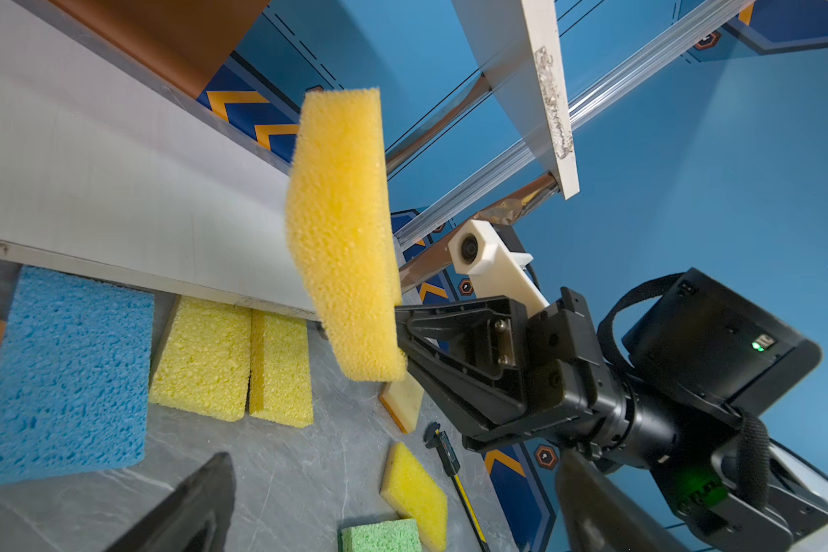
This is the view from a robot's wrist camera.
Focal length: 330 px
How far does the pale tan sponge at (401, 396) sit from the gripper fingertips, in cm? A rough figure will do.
Looks like 42 centimeters.

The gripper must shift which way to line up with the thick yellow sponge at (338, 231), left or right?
Looks like left.

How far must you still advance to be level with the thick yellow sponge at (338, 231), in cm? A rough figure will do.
It's 3 centimeters.

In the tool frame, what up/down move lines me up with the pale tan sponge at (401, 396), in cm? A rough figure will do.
Move the gripper 28 centimeters down.

